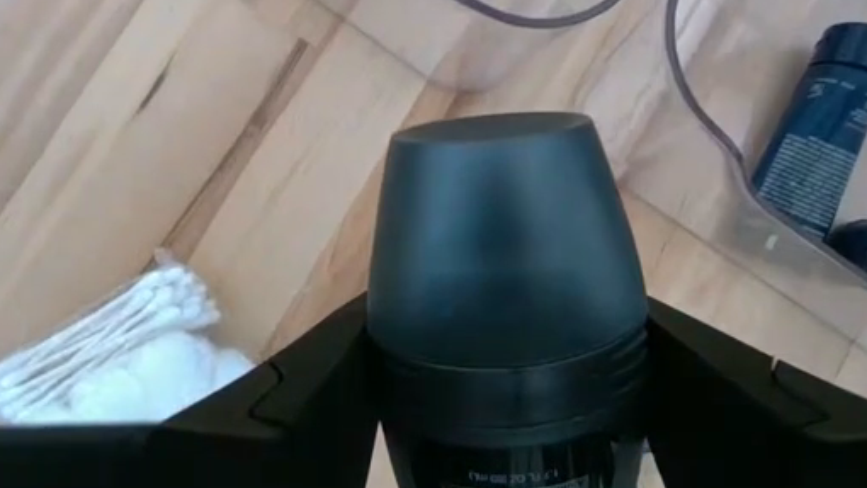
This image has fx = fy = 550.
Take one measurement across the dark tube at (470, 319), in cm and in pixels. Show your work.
Physical size ≈ 4.4 cm
Edge pixels: (366, 319), (646, 319)
Size in the image = 646 − 366 = 280 px
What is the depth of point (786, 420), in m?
0.060
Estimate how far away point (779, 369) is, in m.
0.073
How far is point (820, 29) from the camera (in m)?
0.257
